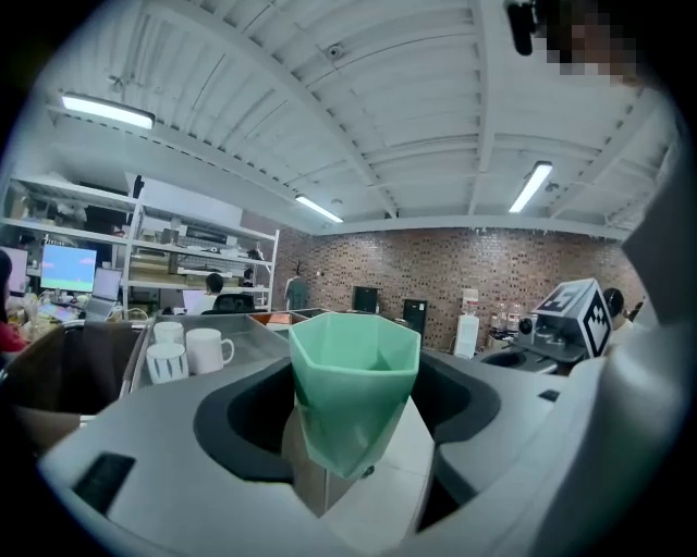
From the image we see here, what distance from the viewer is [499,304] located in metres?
2.260

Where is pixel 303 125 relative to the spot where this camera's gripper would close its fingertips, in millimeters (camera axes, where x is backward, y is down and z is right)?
(-1295, -1696, -527)

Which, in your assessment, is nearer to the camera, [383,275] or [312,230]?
[383,275]

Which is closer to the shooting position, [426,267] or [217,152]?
[217,152]

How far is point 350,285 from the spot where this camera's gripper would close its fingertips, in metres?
3.671

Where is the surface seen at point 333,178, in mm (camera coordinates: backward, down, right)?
(-2452, -1558, -271)

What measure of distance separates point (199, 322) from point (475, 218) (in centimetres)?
372.6

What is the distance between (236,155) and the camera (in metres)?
1.757

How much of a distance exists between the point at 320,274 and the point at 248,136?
3277mm

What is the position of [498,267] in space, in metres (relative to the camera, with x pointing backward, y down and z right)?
(-2.320, -0.127, 2.599)

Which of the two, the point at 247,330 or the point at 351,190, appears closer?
the point at 247,330

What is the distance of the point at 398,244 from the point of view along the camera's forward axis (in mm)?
3306

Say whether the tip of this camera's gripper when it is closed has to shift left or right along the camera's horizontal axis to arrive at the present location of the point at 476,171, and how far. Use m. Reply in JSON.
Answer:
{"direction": "right", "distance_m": 1.552}

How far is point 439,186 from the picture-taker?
2.286 metres

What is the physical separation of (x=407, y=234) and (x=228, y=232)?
3.237 m

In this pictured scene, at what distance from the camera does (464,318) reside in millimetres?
2300

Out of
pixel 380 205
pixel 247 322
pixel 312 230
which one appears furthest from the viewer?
pixel 312 230

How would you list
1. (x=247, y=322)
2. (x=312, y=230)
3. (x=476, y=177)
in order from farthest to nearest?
(x=312, y=230) → (x=476, y=177) → (x=247, y=322)

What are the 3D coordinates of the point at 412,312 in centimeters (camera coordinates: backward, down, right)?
(-265.7, 65.6, 104.8)

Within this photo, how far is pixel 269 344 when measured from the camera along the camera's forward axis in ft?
1.471

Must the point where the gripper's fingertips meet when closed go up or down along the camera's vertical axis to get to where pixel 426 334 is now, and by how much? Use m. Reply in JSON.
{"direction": "down", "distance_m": 1.096}

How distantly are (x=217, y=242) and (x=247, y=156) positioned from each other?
183.01 inches

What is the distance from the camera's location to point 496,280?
7.630 feet

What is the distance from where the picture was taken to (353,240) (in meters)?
3.851

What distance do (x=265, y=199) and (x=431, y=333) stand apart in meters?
4.142

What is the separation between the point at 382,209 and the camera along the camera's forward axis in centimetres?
343.6

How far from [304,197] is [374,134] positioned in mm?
1324
